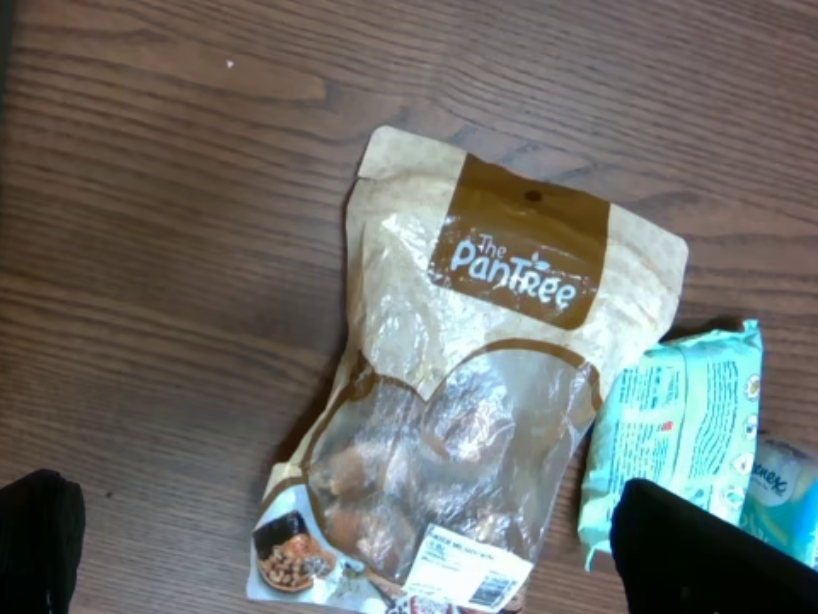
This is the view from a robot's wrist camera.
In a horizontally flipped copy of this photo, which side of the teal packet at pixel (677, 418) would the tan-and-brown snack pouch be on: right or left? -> right
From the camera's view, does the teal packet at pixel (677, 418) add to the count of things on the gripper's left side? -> no
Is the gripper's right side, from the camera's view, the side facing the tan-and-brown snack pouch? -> yes
